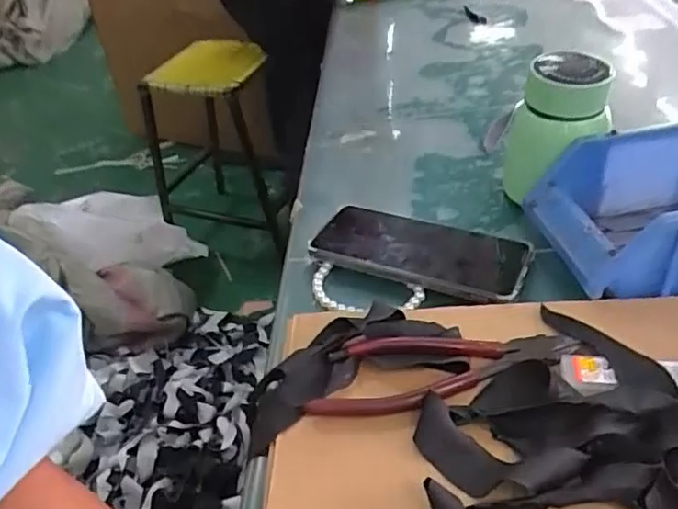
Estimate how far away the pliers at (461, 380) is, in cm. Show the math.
Opposite edges: (338, 352), (577, 350)
True size across the view ~ 14.5 cm
Apparent size = sqrt((577 - 338)**2 + (352 - 350)**2) = 239 px
Focal length ~ 590 px
Depth = focal length * true size / apparent size = 590 * 14.5 / 239 = 35.8 cm
